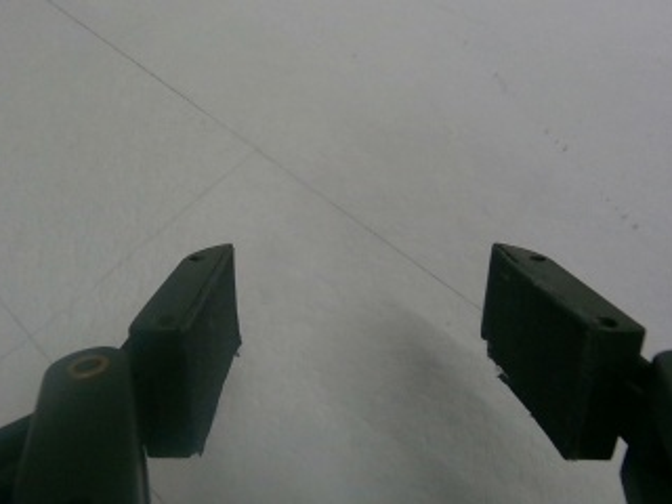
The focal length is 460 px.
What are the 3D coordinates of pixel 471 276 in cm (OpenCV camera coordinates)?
(4.2, 0.7, 14.2)

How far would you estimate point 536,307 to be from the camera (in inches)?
3.19

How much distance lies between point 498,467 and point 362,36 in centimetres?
16.9

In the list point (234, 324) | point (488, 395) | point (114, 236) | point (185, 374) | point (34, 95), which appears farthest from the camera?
point (34, 95)

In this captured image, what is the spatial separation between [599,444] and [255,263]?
0.333 ft

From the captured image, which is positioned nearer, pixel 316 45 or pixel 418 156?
pixel 418 156

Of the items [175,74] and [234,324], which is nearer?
[234,324]

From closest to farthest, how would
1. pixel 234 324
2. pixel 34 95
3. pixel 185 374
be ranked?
pixel 185 374 < pixel 234 324 < pixel 34 95

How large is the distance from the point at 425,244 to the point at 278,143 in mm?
65

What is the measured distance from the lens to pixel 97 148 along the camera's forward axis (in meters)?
0.17

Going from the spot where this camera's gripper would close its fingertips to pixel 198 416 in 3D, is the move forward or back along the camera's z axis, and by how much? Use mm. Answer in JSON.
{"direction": "back", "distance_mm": 40}

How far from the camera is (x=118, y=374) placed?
0.06m

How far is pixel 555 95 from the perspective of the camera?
179 mm

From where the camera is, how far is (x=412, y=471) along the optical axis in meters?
0.12

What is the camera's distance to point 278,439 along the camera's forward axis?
0.392ft

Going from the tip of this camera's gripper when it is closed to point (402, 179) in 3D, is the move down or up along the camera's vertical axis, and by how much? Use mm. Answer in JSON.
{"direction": "up", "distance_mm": 32}

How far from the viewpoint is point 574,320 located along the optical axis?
0.07m

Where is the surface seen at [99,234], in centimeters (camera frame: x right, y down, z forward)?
(-7.9, -0.6, 14.9)

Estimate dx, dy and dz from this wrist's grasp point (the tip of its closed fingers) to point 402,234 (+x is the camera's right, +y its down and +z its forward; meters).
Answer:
(0.016, -0.012, 0.037)

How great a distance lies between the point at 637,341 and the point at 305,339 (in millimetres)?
85

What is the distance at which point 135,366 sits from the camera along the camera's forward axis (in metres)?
0.07

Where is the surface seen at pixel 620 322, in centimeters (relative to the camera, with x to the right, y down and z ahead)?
(4.2, 1.1, 6.9)

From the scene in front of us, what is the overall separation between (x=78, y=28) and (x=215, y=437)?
0.618 ft

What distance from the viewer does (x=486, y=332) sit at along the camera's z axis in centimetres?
10.7

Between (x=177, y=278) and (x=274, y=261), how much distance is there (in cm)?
6.2

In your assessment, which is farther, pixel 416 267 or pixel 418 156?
pixel 418 156

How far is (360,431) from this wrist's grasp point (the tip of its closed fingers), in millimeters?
42
